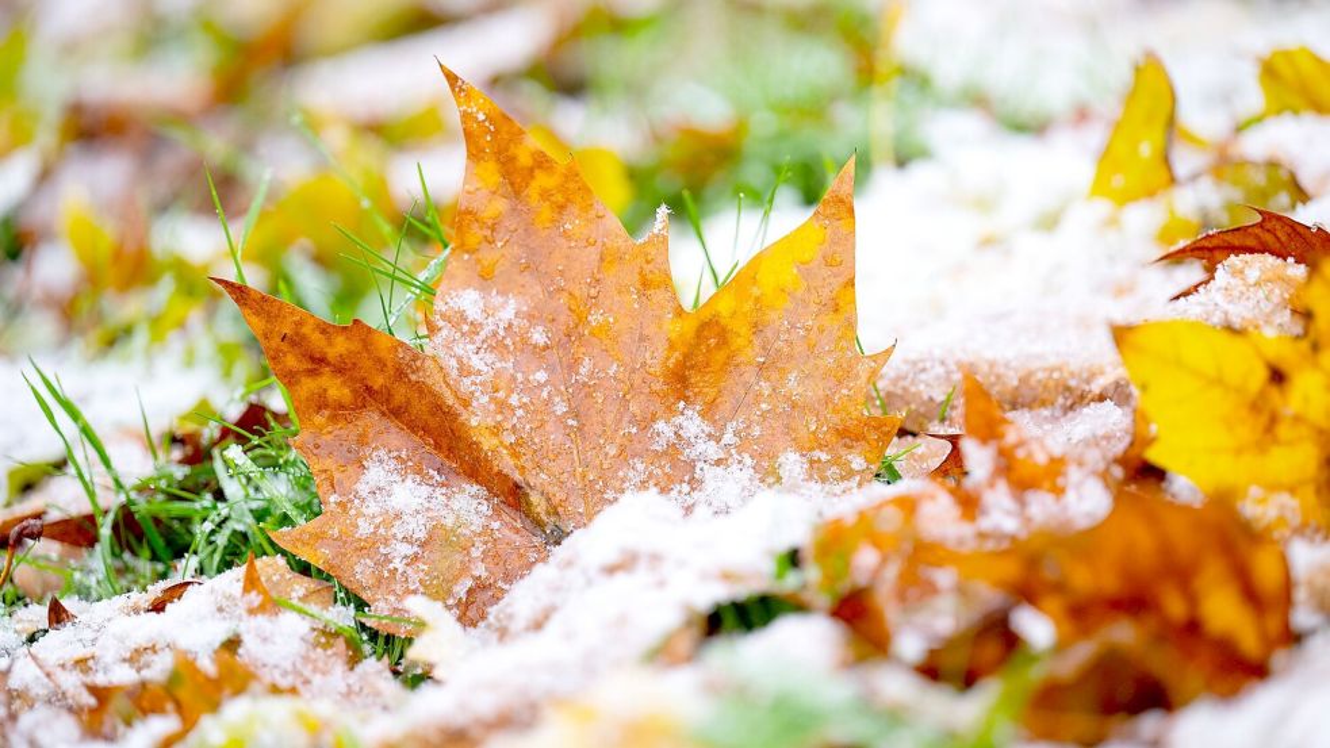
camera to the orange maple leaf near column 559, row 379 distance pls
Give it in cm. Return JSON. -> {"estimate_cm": 27}
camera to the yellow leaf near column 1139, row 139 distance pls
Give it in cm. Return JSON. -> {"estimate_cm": 38}
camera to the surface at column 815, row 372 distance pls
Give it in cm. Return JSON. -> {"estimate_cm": 26}
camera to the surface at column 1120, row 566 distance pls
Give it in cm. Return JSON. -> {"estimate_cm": 20}
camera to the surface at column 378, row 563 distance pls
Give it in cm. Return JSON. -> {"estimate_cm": 26}
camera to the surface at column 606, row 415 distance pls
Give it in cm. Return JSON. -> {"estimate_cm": 27}
